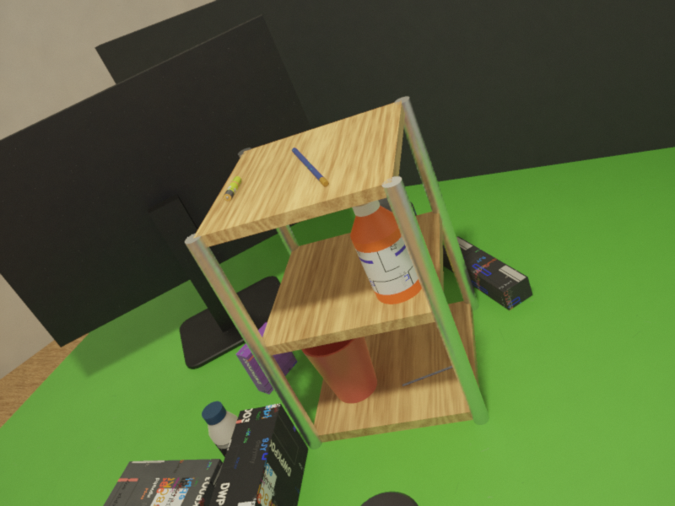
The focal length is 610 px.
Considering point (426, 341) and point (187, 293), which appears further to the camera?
point (187, 293)

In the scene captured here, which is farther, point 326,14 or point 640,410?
point 326,14

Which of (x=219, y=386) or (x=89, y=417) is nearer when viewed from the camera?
(x=219, y=386)

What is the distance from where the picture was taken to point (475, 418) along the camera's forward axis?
0.762m

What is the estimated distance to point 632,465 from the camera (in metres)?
0.650

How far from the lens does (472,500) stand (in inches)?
27.02

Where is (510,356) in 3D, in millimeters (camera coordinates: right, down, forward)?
(237, 142, 841)

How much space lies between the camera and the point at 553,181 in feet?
3.805

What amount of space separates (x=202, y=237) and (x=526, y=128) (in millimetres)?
760

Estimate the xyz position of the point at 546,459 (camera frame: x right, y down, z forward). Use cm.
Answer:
(23.6, 23.3, 69.4)

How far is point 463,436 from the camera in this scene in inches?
29.98

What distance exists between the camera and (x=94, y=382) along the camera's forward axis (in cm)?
119.1

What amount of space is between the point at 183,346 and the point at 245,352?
27.1 cm

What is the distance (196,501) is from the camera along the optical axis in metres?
0.748

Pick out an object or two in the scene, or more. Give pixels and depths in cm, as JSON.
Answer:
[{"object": "battery", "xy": [232, 188], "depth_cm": 72.6}, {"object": "bottle", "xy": [384, 254], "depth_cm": 68.6}, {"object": "box", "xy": [493, 276], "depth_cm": 93.6}, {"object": "monitor", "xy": [143, 190], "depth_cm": 102.0}]

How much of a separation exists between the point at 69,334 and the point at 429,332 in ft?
2.065

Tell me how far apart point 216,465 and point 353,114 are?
2.605 ft

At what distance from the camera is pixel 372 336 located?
96.2 centimetres
